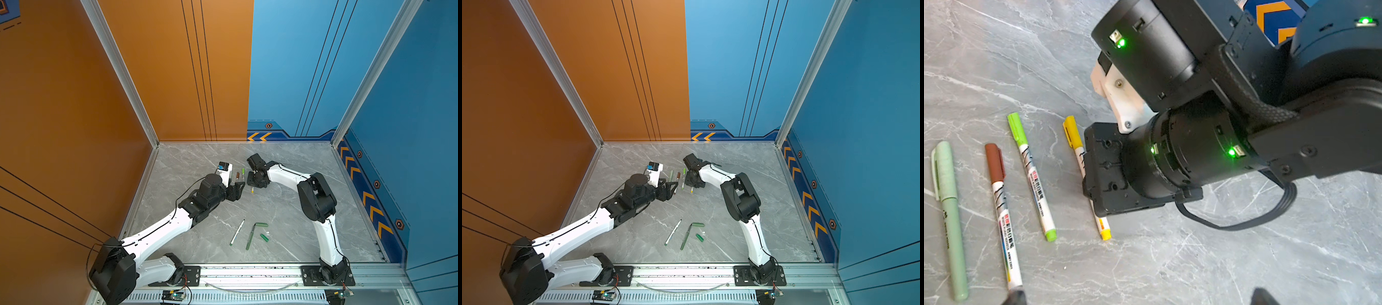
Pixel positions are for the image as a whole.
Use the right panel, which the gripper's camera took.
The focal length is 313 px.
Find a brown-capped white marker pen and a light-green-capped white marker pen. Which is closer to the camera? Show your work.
Brown-capped white marker pen: pixel (1003, 213), depth ≈ 28.3 cm
Light-green-capped white marker pen: pixel (1030, 175), depth ≈ 31.3 cm
Comparison: 28.3 < 31.3
Closer to the camera: brown-capped white marker pen
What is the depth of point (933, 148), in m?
0.30
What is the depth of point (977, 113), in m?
0.34
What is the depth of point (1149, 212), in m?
0.34
